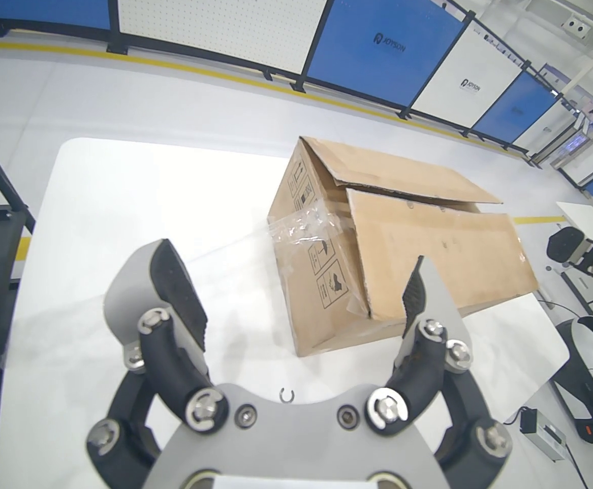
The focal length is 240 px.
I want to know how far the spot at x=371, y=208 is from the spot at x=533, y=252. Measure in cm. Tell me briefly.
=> Around 307.0 cm.
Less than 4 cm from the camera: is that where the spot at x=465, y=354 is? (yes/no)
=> no
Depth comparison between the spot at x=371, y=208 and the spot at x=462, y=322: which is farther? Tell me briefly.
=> I'd go with the spot at x=371, y=208.
